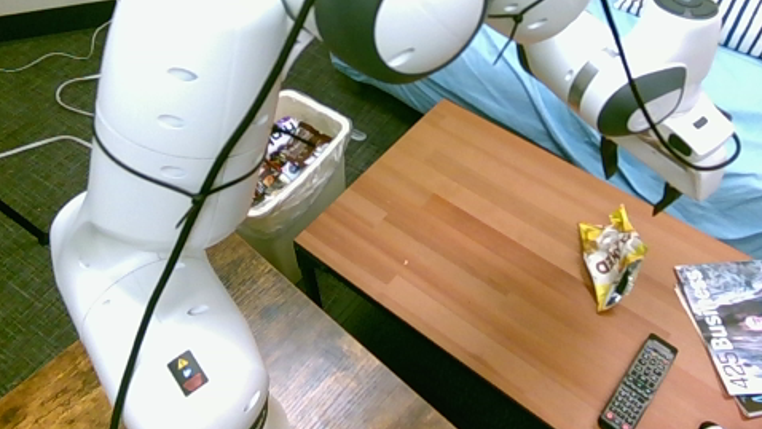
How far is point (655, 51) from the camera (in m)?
0.639
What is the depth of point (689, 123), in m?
0.723
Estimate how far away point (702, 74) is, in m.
0.685
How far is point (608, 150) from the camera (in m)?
0.893
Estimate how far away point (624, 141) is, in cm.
83.6
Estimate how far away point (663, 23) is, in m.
0.638
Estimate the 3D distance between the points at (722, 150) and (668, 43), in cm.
18.0
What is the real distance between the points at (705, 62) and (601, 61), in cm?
12.1
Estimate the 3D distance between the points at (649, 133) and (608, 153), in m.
0.151
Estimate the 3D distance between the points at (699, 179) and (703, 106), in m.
0.086
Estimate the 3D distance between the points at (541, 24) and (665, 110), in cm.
25.6
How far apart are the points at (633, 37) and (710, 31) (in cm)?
7.7
